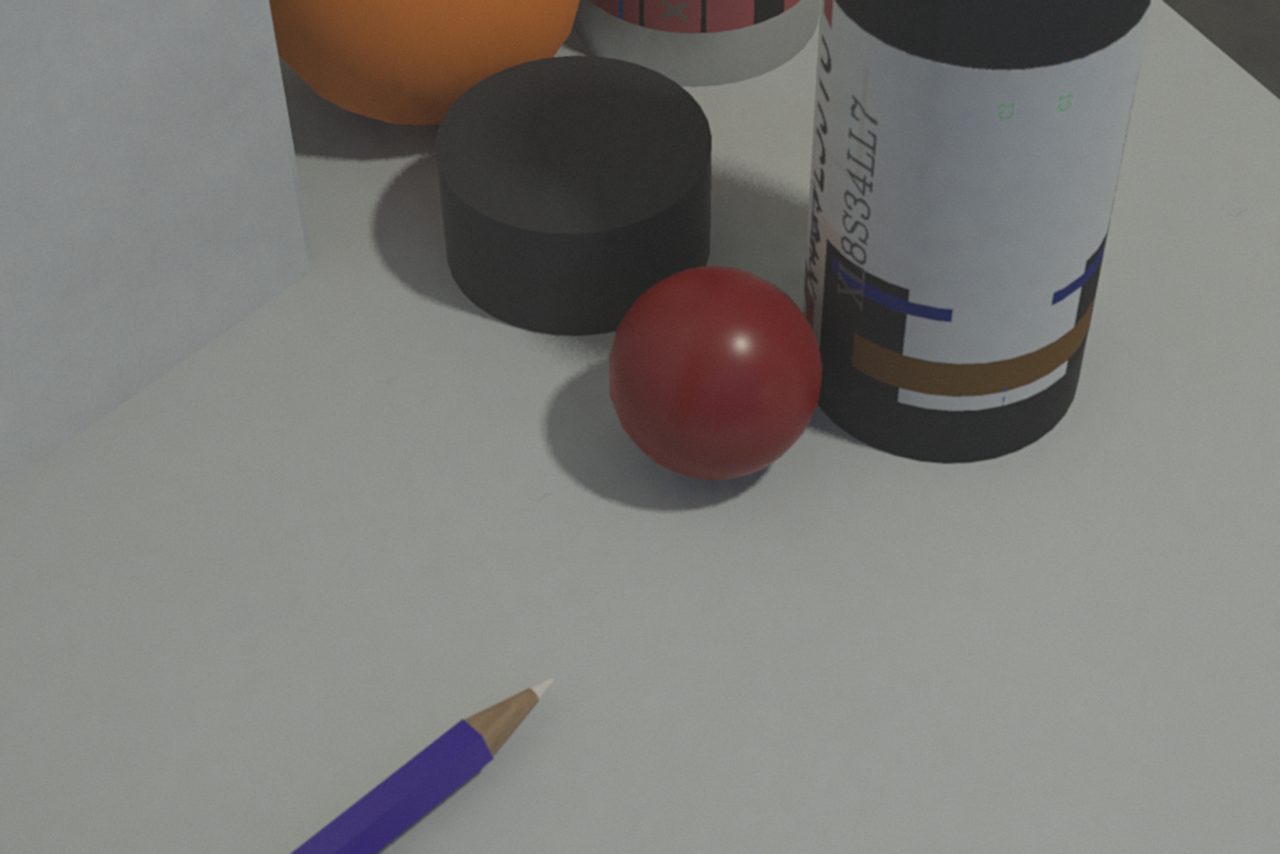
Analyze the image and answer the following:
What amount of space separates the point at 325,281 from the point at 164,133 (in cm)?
6.1

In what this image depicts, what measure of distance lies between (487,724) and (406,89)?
0.497 feet

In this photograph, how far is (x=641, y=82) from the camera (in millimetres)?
450

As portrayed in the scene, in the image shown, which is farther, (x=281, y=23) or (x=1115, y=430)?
(x=281, y=23)

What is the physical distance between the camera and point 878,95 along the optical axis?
358 mm

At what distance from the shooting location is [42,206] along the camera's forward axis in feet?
1.26

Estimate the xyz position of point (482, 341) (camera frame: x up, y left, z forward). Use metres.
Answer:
(0.017, 0.032, 0.438)

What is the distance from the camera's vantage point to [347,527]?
0.41m

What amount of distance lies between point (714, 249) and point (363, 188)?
0.08 meters

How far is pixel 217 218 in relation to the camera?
1.386ft

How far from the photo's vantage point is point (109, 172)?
39.4 cm

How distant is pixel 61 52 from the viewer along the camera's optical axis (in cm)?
37.1

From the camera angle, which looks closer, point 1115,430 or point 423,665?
point 423,665

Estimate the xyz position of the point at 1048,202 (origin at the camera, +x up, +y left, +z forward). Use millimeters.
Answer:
(38, -70, 368)

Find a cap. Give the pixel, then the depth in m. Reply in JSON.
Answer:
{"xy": [573, 191], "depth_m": 0.427}

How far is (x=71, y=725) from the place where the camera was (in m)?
0.38

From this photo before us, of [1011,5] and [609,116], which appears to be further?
[609,116]

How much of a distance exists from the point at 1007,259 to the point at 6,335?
181 mm
